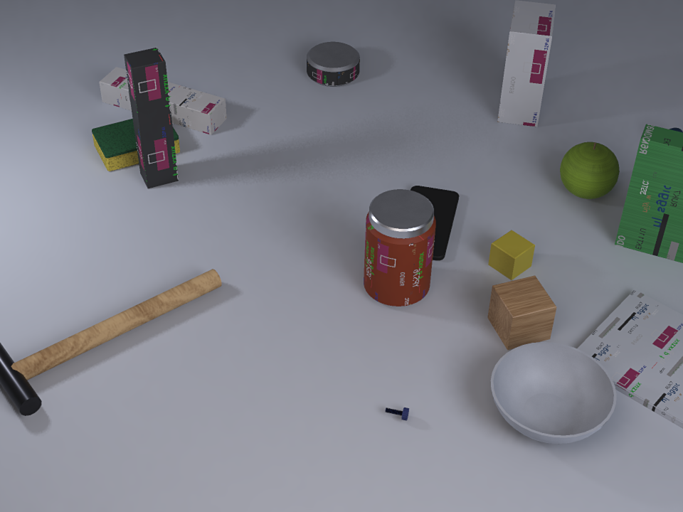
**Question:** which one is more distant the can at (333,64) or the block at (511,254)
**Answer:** the can

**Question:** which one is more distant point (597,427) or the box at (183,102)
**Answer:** the box at (183,102)

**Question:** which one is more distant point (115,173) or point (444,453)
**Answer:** point (115,173)

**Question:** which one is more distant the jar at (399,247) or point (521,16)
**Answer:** point (521,16)

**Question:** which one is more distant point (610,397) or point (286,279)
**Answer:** point (286,279)

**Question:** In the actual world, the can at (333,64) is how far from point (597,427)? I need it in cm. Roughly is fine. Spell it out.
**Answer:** seventy-eight centimetres

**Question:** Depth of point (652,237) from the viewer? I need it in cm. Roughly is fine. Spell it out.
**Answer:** one hundred forty-five centimetres

